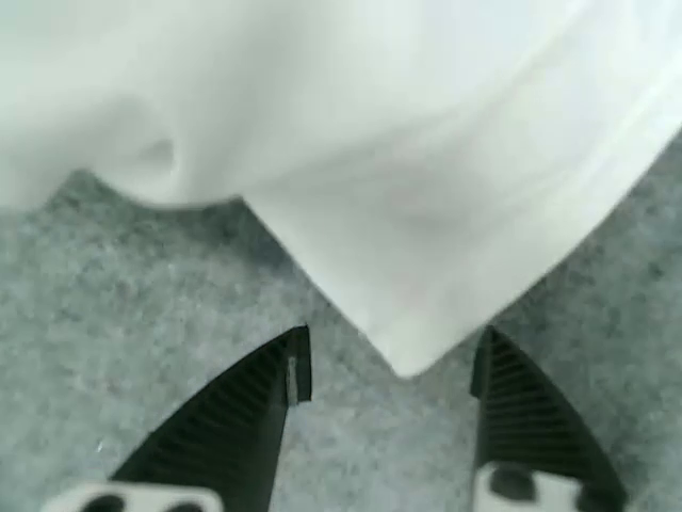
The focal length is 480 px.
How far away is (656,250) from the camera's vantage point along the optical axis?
0.143 meters

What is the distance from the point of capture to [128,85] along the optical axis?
0.131m

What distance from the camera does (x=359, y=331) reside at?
0.488ft

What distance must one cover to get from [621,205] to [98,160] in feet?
0.486

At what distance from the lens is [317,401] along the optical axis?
0.160 meters

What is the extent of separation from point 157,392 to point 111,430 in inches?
0.90

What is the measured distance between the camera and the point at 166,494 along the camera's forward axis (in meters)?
0.087

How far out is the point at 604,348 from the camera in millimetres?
158

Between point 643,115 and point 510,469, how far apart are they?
10.3 cm

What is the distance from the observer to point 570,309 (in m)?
0.150

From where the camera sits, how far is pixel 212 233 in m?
0.131

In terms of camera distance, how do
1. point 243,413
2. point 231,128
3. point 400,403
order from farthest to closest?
1. point 400,403
2. point 231,128
3. point 243,413

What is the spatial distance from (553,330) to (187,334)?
0.374 ft

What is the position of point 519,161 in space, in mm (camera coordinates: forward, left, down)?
(144, -54, -28)

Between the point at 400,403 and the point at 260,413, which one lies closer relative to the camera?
the point at 260,413

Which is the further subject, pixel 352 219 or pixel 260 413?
pixel 352 219

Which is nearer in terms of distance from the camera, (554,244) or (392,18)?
(392,18)

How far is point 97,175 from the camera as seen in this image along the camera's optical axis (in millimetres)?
132

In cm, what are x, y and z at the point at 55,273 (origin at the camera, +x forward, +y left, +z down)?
(13.3, 7.8, 0.5)

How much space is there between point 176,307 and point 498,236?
3.99 inches

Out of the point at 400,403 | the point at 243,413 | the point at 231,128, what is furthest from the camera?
the point at 400,403

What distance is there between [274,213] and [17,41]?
0.270 feet

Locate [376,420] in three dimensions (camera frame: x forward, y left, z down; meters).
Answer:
(0.165, -0.013, 0.056)
